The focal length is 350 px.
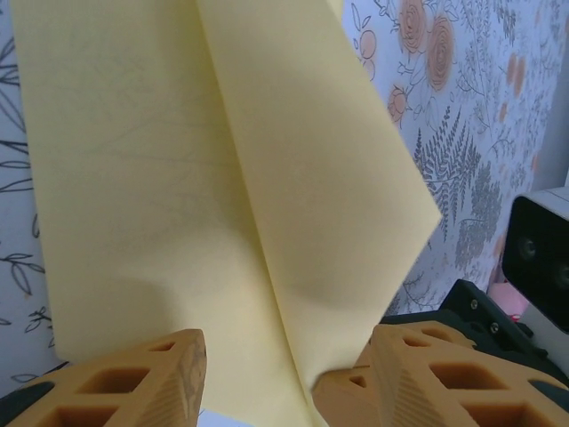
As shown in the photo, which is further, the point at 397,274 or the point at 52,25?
the point at 397,274

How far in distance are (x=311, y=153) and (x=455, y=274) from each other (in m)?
0.278

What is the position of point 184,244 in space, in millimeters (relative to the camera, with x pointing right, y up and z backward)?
(-27, -9, -99)

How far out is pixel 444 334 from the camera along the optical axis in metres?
0.141

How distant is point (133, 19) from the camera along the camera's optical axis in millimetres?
77

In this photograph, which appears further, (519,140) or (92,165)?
(519,140)

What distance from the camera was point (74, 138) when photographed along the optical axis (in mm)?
73

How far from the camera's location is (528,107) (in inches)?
16.14

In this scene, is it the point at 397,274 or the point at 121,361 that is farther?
the point at 397,274

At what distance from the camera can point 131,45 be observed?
7.8 cm

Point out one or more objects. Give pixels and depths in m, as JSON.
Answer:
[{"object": "sheet", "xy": [223, 178], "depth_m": 0.104}]

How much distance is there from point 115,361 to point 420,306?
0.776ft

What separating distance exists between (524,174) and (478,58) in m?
0.314

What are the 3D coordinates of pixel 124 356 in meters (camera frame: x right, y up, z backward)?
(-0.033, -0.031, -0.074)

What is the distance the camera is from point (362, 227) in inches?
3.98

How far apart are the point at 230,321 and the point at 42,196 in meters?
0.069

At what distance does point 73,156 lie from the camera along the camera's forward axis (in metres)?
0.074

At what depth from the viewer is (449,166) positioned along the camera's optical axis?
0.813ft
